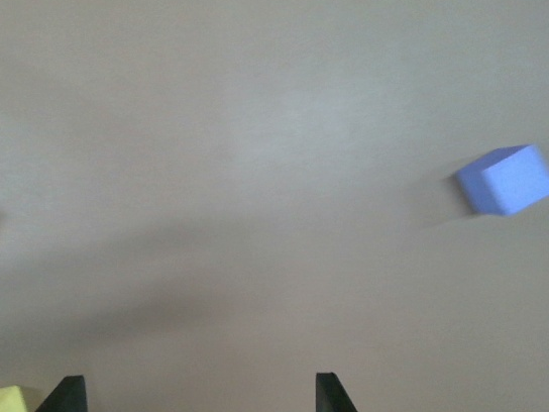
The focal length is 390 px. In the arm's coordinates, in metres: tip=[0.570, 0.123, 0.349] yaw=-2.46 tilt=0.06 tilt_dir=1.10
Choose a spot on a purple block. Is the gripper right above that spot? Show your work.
Purple block: pixel (507, 180)
Spot straight below the gripper: (231, 244)
Gap right in the image ≈ 0.313 m
Gap up in the image ≈ 0.081 m
Image right, in the arm's axes = (cos(yaw), sin(yaw)) = (cos(-2.46), sin(-2.46)) = (-0.777, -0.630)
Image up, in the arm's axes = (-sin(yaw), cos(yaw)) = (0.630, -0.777)
Move = gap right · image right + gap up · image up = 0.313 · (-0.777, -0.630) + 0.081 · (0.630, -0.777) = (-0.192, -0.260) m
Target = tip + move = (0.570, 0.123) + (-0.192, -0.260) = (0.378, -0.137) m
Length of the move = √((-0.192)² + (-0.260)²) = 0.323 m
Lined up (within 0.02 m)? 0.323 ≥ 0.02, so no
